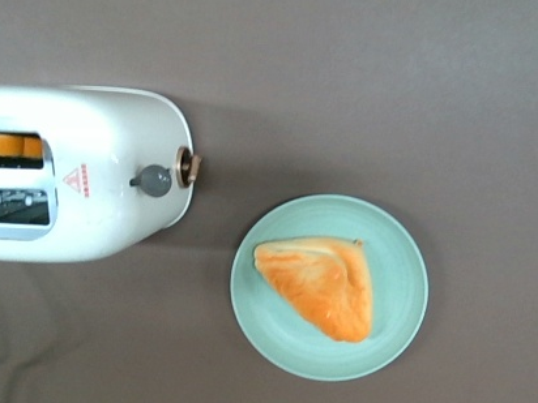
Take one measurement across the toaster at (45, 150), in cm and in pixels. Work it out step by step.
True span ≈ 12.6 cm
Edge pixels: (44, 261), (46, 88)
Span in pixels = √((46 - 44)² + (261 - 88)²) = 173 px
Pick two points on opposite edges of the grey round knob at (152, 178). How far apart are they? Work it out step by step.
True span ≈ 2.4 cm
Edge pixels: (140, 171), (169, 188)
Span in pixels = √((169 - 140)² + (188 - 171)²) = 34 px
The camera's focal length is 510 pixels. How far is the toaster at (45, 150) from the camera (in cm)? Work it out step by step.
Distance from the camera = focal length × true span / span in pixels = 510 × 12.6 / 173 = 37.1 cm
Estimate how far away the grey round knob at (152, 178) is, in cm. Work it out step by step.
Distance from the camera = focal length × true span / span in pixels = 510 × 2.4 / 34 = 36.0 cm
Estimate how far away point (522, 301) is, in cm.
51.8
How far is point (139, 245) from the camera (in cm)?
53.7
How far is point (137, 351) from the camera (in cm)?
57.1
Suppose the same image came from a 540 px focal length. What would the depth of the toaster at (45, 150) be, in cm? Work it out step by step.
Distance from the camera = focal length × true span / span in pixels = 540 × 12.6 / 173 = 39.3 cm
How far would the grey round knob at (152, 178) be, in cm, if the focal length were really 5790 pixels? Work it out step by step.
Distance from the camera = focal length × true span / span in pixels = 5790 × 2.4 / 34 = 408.7 cm
